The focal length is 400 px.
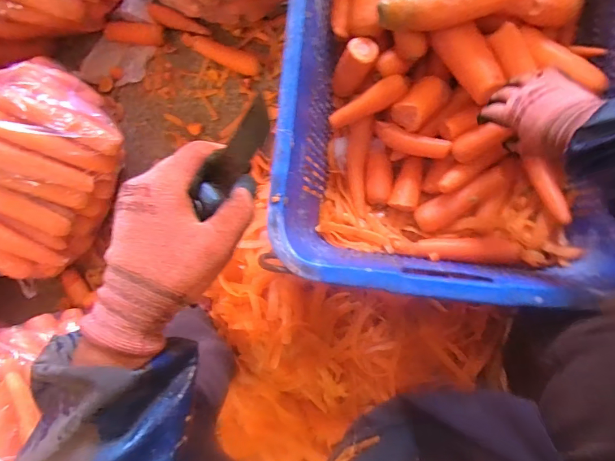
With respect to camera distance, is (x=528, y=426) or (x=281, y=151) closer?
(x=528, y=426)

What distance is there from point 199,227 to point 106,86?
0.722 meters

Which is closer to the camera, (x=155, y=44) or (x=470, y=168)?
(x=470, y=168)

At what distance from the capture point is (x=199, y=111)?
79.8 centimetres

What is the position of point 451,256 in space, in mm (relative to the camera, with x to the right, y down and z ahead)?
(223, 40, 619)

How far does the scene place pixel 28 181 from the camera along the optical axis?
62.6 centimetres

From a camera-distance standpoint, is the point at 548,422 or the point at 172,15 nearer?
the point at 548,422

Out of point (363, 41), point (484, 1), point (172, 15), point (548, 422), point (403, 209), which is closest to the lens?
point (548, 422)

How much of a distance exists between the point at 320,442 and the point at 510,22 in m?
0.717

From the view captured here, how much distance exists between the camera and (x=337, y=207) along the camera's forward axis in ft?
2.256

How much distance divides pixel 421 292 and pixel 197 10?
1.887 ft

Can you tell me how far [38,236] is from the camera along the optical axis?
2.201 ft

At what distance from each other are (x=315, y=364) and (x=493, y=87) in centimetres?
46.7

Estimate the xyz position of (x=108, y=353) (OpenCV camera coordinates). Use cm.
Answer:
(-11.8, 7.3, 23.7)

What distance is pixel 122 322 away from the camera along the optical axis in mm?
239

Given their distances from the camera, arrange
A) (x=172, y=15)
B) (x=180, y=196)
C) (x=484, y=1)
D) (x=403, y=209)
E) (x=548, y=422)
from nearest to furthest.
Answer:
(x=180, y=196) < (x=548, y=422) < (x=484, y=1) < (x=403, y=209) < (x=172, y=15)

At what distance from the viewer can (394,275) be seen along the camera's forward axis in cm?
45.0

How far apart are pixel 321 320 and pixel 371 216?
0.639ft

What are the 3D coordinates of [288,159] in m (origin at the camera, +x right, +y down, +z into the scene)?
(-0.022, -0.084, 0.472)

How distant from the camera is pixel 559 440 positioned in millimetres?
315

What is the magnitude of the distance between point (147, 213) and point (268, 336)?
38.6 cm

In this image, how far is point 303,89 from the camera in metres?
0.500

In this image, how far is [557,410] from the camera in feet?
1.063
